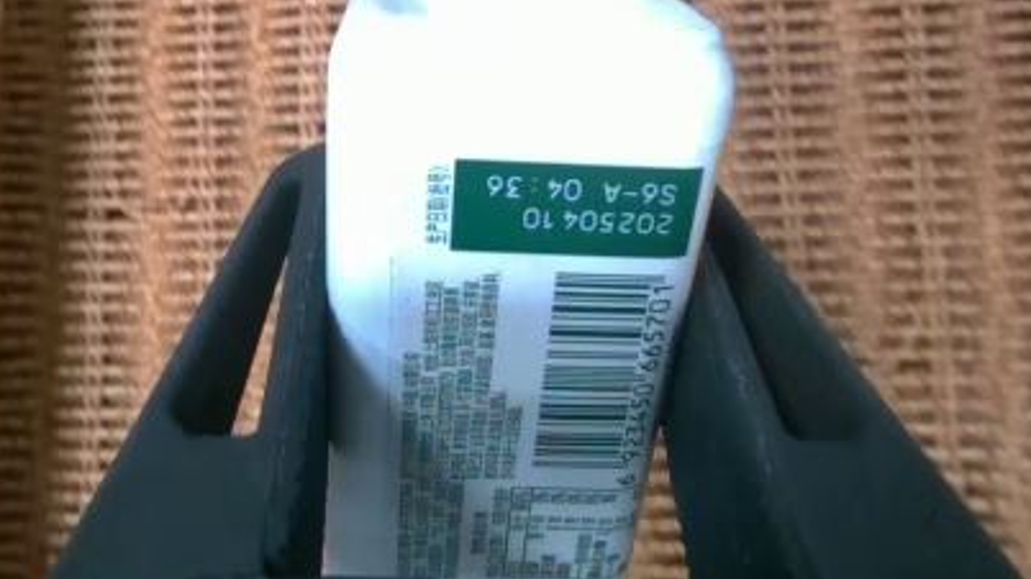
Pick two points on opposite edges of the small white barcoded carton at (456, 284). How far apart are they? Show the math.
Physical size ≈ 4.2 cm
Edges: (330, 274), (682, 303)
Size in the image = √((682 - 330)² + (303 - 274)²) = 353 px
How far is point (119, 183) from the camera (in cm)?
22.0
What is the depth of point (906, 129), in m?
0.196
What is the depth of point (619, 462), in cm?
11.0
